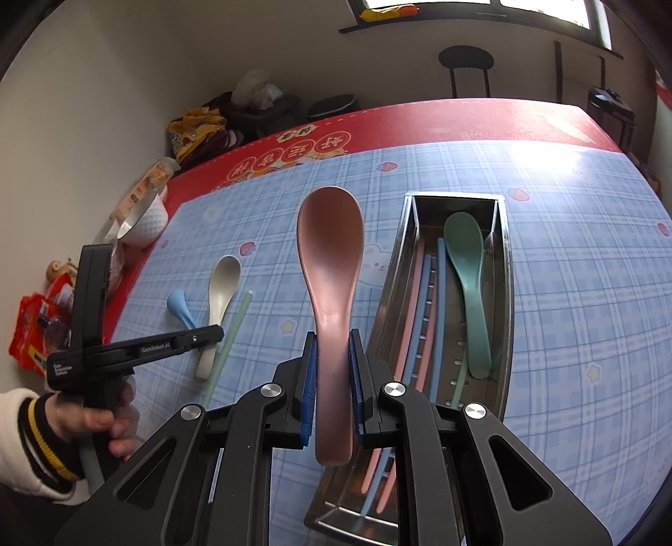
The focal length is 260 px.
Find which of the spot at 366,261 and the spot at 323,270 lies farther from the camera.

The spot at 366,261.

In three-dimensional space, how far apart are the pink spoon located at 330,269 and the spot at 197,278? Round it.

29 cm.

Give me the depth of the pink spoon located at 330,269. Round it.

14 cm.

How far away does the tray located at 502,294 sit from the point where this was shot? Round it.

16 cm.

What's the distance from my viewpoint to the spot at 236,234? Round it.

37 cm.

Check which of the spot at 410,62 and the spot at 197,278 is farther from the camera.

The spot at 410,62.

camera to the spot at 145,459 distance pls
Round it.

4 cm.

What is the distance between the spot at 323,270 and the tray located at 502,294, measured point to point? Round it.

13 cm.

